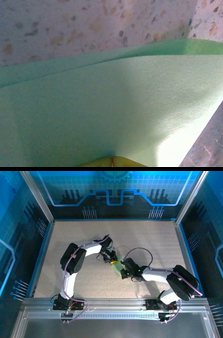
Q: Is the fingertip distance to the paper seen at 112,101 shorter than 3 cm? Write 1 for yes and 0 for no.
A: 0
